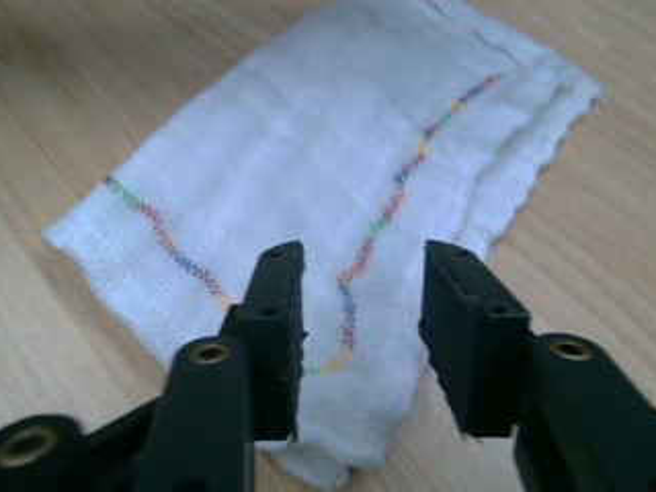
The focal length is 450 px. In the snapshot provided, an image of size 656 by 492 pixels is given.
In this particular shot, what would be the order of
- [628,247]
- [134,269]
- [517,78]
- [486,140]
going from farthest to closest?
[517,78] > [486,140] > [628,247] > [134,269]

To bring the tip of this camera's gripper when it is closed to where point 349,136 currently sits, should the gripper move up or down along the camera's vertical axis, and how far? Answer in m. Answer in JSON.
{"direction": "up", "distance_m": 0.059}

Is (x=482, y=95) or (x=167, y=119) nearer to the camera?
(x=167, y=119)

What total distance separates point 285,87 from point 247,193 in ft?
0.23

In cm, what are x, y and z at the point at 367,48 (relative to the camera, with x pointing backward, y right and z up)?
(-25.1, 2.3, 11.2)

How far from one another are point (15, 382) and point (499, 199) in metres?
0.20

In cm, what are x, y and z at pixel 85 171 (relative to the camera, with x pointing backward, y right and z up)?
(-18.7, -10.2, 3.2)

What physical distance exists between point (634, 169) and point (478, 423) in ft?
0.70

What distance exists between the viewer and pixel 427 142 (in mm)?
219

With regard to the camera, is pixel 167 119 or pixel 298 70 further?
pixel 298 70

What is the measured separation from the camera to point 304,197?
0.631ft

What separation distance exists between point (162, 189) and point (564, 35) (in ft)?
0.88

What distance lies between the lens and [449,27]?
0.27 metres

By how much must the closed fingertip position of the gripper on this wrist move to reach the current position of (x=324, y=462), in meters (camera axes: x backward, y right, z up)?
(-0.029, -0.010, -0.062)

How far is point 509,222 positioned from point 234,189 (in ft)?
0.40

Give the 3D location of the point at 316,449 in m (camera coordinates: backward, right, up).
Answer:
(-0.142, -0.004, -0.065)

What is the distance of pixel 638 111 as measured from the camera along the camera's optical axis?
0.835 ft

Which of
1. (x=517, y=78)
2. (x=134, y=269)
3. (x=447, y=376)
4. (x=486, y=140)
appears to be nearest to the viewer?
(x=447, y=376)

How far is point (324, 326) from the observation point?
16.2 centimetres

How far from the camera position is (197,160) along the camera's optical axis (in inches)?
7.61

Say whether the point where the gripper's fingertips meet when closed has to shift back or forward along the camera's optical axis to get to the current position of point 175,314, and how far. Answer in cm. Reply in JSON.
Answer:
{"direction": "forward", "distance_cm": 4.7}

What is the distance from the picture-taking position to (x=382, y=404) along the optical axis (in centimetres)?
15.1

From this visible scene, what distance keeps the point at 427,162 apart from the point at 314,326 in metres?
0.10

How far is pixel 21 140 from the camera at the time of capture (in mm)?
190

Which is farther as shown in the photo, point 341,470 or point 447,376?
point 341,470

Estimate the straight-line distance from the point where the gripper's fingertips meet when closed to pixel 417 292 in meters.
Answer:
0.07

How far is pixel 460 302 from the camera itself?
0.255 ft
